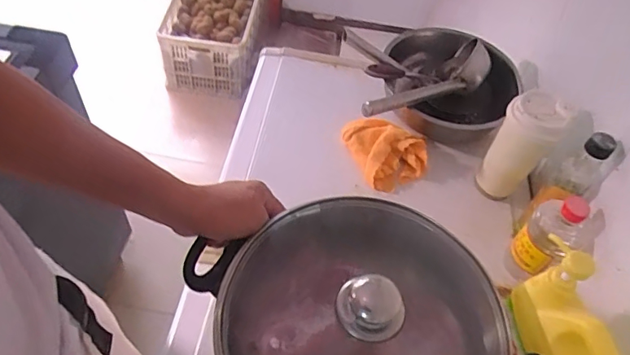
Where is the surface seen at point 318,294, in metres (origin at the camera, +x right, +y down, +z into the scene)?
(0.004, 0.130, 0.559)

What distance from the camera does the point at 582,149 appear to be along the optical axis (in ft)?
2.250

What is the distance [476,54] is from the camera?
953 mm

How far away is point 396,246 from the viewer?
620mm

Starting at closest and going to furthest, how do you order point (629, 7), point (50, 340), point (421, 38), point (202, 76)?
point (50, 340) < point (421, 38) < point (629, 7) < point (202, 76)

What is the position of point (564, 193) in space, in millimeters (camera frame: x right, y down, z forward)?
(349, 22, 700)

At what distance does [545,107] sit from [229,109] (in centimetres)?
177.9

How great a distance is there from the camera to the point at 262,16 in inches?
96.27

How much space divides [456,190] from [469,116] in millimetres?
233

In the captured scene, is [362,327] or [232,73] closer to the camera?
[362,327]

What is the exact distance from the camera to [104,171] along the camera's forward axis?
1.629 feet

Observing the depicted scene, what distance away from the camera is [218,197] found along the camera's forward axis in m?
0.532

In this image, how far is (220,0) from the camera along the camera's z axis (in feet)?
7.597

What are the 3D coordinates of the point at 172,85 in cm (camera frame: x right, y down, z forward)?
(-63.2, -40.8, 223.0)

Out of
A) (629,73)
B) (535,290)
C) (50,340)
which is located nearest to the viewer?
(50,340)

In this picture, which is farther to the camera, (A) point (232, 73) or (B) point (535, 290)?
(A) point (232, 73)

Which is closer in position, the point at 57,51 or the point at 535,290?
the point at 535,290

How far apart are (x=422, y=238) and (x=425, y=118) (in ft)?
1.118

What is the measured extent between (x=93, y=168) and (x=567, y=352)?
0.507m

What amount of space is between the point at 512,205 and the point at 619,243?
271 millimetres

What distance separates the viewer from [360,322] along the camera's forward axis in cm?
46.1

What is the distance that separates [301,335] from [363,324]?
87mm

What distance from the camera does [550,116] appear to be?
2.424 ft
